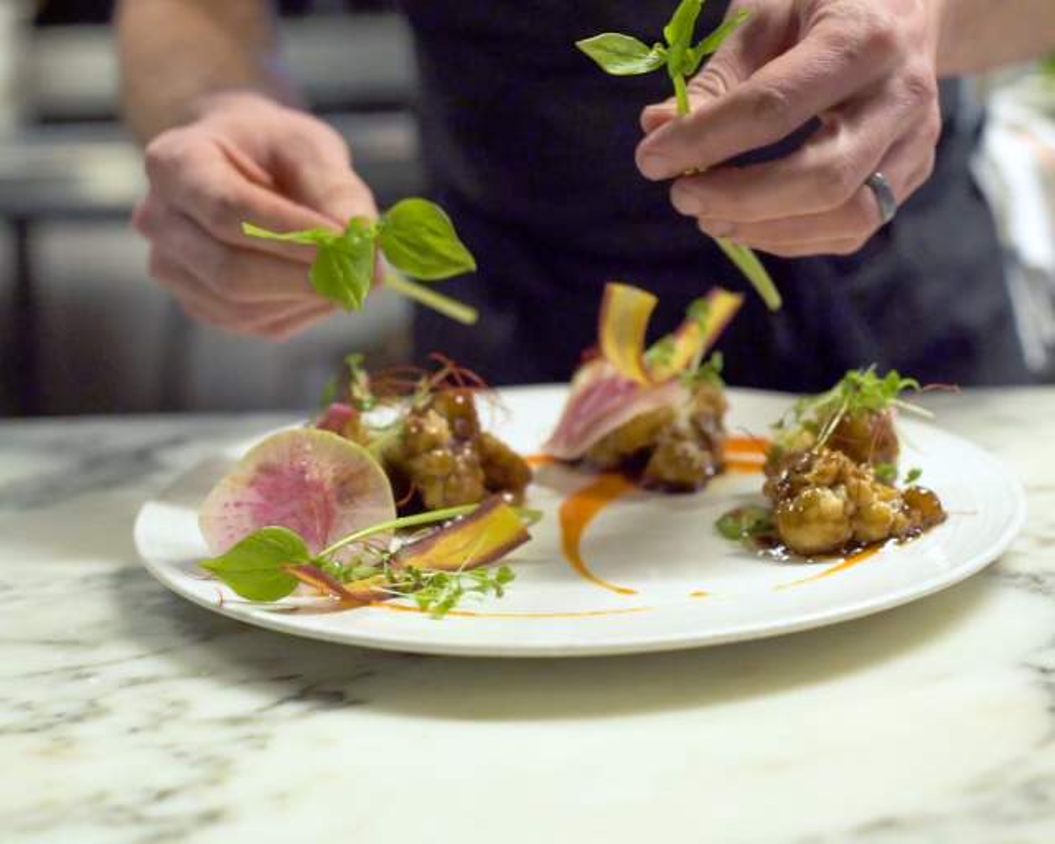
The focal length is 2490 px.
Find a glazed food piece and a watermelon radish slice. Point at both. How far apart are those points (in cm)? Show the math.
Glazed food piece: pixel (838, 475), depth ≈ 76.7 cm
Watermelon radish slice: pixel (299, 492), depth ≈ 76.5 cm
Offset across the image ≈ 16.6 cm
Depth offset = 76.7 − 76.5 = 0.2 cm
Distance = √(offset across the image² + depth offset²) = √(16.6² + 0.2²) = 16.6 cm
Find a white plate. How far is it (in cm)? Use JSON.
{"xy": [637, 559], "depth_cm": 76.7}
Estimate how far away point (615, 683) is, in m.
0.685
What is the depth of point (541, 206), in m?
1.023
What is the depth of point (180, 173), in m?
0.884
